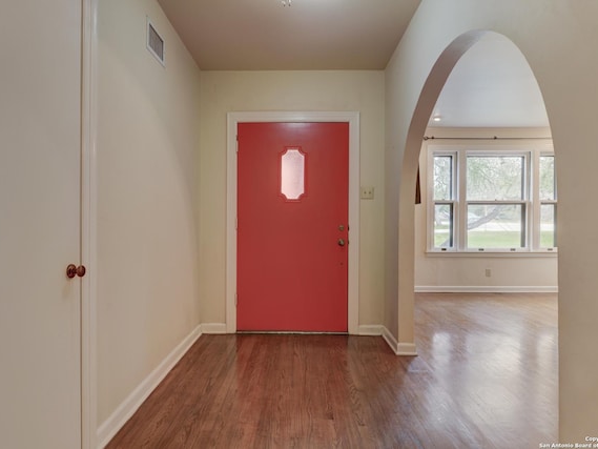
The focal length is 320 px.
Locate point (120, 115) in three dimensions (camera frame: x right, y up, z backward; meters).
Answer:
(-0.95, 0.58, -1.70)

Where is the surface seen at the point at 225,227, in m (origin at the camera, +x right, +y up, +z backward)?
(-0.71, -0.03, -3.10)

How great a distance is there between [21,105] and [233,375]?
6.34 feet

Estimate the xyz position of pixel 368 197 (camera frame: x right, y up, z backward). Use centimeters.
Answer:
(66, 26, -309)

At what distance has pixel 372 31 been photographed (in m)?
2.46

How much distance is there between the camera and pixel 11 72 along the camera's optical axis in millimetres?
1030

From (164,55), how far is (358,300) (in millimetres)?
2570

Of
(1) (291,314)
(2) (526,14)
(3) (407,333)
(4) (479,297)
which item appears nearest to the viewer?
(2) (526,14)

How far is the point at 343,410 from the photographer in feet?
6.09

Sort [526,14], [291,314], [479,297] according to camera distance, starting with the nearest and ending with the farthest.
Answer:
[526,14] < [291,314] < [479,297]

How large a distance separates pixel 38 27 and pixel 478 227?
554 cm

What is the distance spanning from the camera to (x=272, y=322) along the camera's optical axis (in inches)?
122

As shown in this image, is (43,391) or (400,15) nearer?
(43,391)

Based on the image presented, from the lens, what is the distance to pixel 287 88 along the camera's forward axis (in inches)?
122

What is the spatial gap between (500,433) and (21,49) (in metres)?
2.64

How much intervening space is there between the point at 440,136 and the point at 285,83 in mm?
2999

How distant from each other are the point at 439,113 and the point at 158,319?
4103mm

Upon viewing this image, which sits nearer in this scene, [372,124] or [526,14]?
[526,14]

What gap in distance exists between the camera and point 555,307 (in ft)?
13.8

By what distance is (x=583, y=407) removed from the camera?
91cm

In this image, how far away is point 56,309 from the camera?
4.07 feet

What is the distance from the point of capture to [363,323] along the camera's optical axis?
3088 millimetres

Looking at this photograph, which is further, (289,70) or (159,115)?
(289,70)
